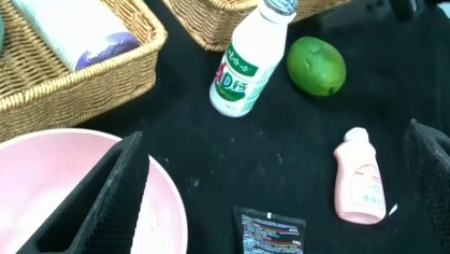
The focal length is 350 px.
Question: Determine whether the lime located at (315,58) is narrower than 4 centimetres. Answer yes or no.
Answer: no

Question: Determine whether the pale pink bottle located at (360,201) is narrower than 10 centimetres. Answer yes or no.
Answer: yes

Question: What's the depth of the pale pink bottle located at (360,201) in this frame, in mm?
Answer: Somewhere near 355 millimetres.

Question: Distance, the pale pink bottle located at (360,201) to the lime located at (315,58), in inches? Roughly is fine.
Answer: About 7 inches, straight-line.

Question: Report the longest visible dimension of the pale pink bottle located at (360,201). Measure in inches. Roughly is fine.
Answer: 4 inches or so.

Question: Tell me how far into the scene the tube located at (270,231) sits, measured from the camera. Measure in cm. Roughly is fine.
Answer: 32 centimetres or so.

